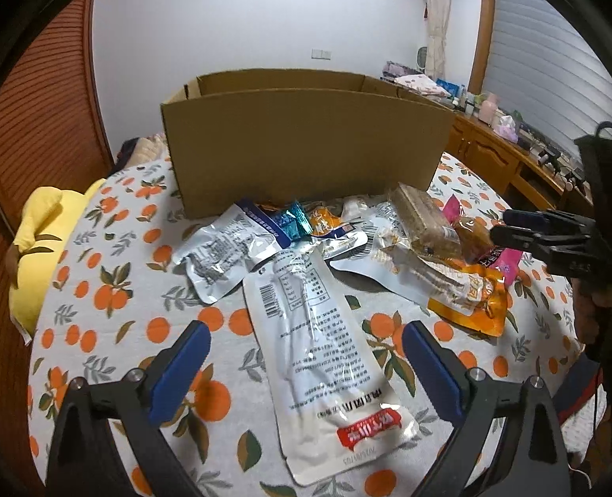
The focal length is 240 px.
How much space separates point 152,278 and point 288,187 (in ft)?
0.51

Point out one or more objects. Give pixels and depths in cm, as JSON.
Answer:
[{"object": "long white packet", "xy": [322, 348], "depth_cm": 13.3}, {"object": "bedspread", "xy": [124, 308], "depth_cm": 15.2}, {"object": "cardboard box", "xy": [302, 146], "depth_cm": 20.6}]

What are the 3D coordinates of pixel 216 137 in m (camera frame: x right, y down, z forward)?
(-0.073, -0.092, 0.175)

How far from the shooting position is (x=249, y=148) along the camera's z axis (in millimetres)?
192

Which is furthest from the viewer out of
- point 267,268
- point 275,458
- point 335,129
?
point 335,129

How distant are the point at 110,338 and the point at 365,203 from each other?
25.3cm

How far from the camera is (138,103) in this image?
136.2 centimetres

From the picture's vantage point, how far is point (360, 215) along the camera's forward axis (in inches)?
8.32

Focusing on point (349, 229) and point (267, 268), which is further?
point (349, 229)

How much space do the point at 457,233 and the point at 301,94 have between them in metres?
0.20

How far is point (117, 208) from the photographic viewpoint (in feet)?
0.79

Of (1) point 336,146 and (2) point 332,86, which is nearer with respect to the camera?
(1) point 336,146

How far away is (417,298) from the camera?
0.18m

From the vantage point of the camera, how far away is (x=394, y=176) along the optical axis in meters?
0.27

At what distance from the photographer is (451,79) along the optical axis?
4.600 ft

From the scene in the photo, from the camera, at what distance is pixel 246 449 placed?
10.0 cm

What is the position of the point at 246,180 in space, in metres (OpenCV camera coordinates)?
(-0.056, -0.064, 0.216)

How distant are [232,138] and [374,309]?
0.581 feet
